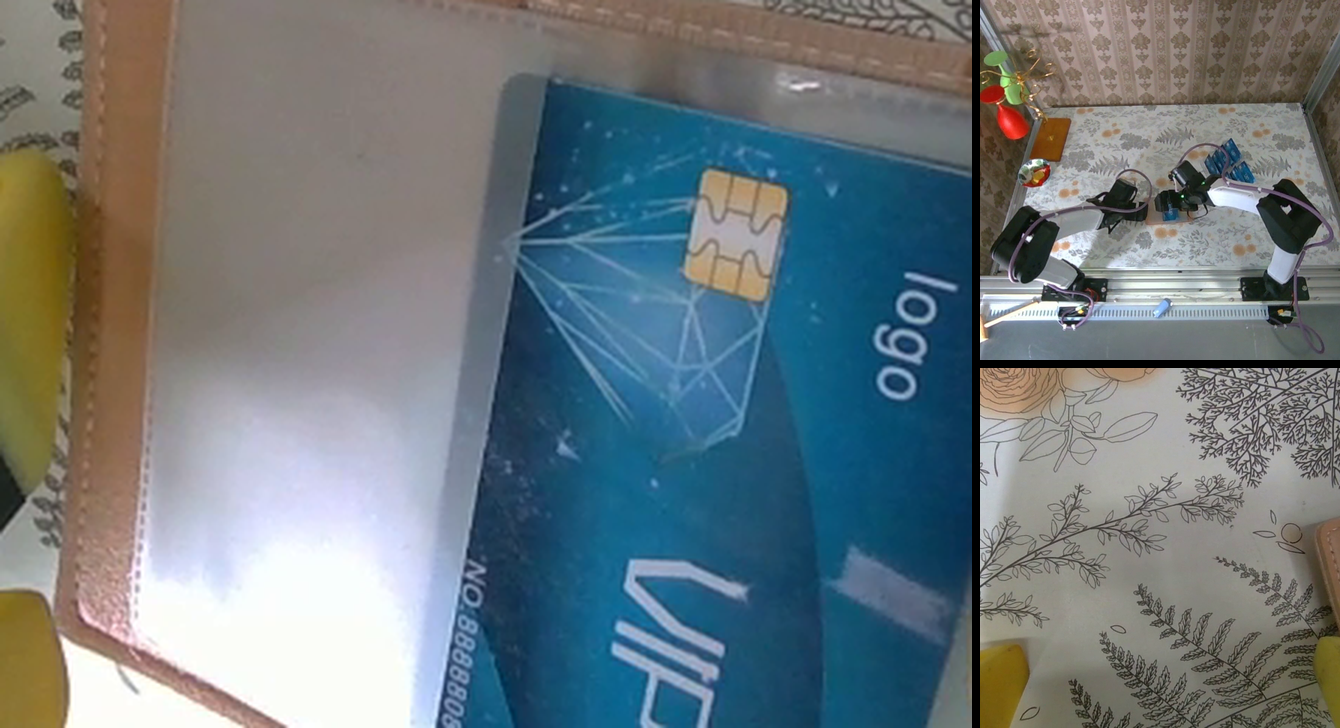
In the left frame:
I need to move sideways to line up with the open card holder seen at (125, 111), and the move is 0.052 metres to the left.
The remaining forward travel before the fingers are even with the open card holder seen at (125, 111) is 0.070 metres.
